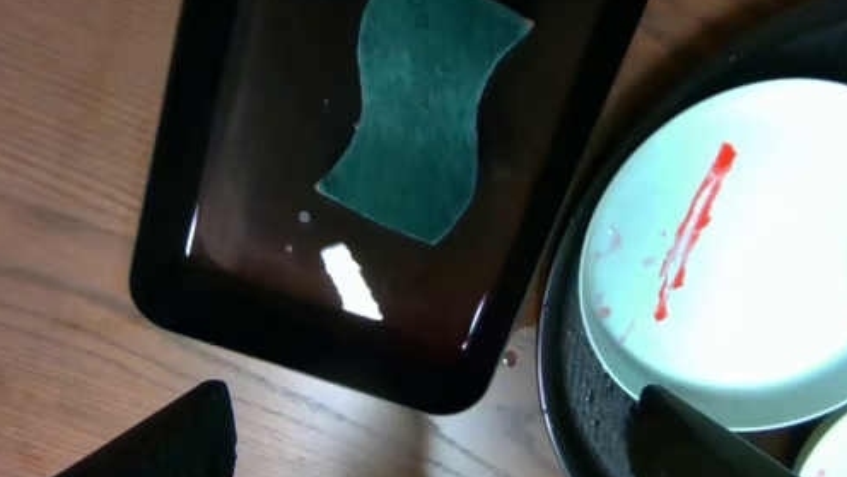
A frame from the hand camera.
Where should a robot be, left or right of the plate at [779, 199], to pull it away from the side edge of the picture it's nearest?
left
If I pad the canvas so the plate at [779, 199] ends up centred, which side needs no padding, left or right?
left
